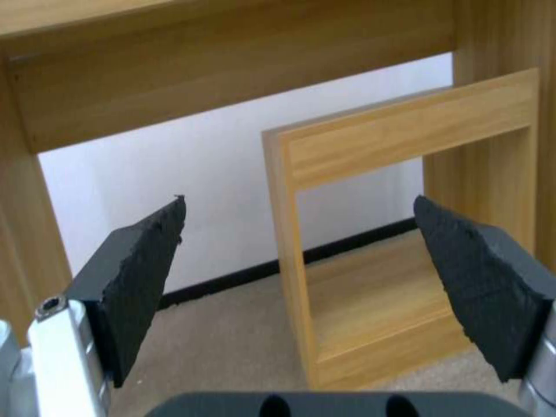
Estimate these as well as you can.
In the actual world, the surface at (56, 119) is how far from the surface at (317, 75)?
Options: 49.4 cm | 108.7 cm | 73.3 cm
73.3 cm
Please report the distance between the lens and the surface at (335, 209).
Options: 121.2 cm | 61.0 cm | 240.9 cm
121.2 cm
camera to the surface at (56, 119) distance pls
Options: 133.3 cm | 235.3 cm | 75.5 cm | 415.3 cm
75.5 cm
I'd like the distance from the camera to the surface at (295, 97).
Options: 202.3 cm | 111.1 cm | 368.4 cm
111.1 cm
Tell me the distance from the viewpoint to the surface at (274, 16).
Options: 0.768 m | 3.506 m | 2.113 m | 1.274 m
0.768 m
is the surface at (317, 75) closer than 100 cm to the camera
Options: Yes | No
Yes
